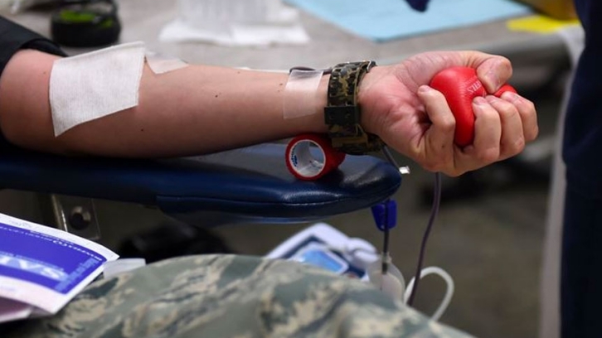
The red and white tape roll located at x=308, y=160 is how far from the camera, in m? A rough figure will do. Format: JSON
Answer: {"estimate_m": 1.05}
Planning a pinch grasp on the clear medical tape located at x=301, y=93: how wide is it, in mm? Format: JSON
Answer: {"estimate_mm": 25}
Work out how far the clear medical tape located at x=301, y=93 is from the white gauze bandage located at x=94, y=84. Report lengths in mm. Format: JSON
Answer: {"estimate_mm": 170}
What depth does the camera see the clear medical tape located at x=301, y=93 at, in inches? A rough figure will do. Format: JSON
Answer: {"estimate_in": 41}
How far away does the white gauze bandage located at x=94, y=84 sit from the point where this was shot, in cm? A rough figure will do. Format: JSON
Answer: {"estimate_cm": 108}
